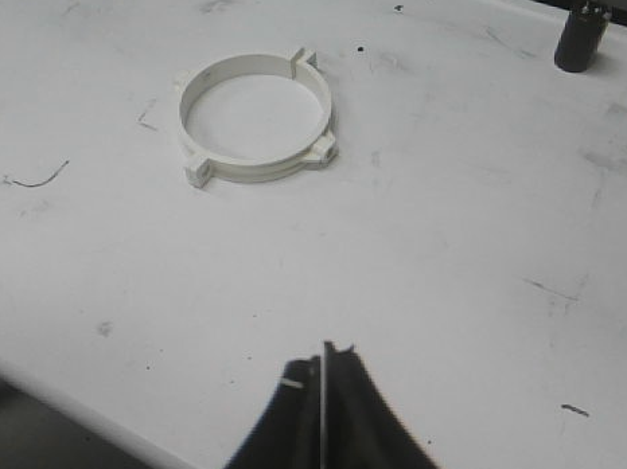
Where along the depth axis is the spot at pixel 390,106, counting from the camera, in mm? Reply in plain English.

Around 528 mm.

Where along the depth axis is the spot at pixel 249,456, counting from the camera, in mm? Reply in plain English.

Around 81 mm.

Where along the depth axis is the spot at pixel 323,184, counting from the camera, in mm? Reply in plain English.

Around 487 mm.

